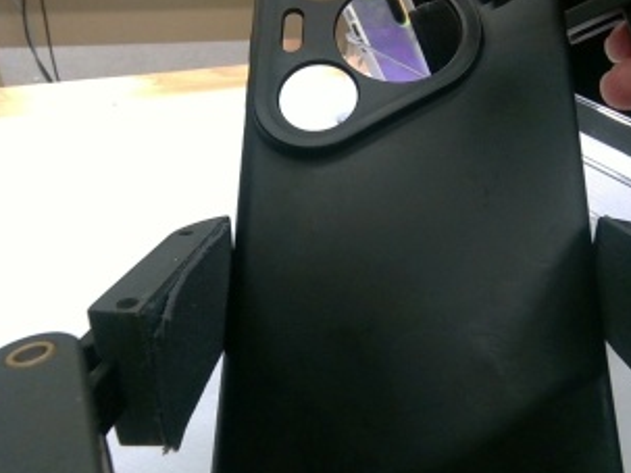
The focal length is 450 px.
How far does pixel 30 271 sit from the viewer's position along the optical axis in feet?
0.754

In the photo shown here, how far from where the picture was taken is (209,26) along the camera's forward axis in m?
1.330

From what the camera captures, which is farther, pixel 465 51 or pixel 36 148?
pixel 36 148

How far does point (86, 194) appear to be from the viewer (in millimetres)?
280

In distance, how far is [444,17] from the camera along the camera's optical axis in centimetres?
11.9

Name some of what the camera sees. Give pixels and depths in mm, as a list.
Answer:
- case [413, 259]: 95 mm

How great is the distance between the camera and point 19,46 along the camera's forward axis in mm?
1185

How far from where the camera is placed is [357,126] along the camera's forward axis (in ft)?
0.334

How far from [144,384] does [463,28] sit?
0.102 meters

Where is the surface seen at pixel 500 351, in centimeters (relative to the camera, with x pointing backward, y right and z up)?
(-8.8, 3.8, -2.3)

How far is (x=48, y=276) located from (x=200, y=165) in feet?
0.398

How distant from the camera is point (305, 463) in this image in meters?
0.090

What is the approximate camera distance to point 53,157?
306mm

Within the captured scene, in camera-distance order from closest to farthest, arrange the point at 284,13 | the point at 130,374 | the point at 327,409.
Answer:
the point at 130,374, the point at 327,409, the point at 284,13

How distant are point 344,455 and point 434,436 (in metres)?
0.018

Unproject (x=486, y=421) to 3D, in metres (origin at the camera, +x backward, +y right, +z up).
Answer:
(-0.086, 0.034, -0.037)

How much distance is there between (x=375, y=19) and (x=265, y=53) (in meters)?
0.304

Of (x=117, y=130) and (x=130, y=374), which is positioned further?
(x=117, y=130)
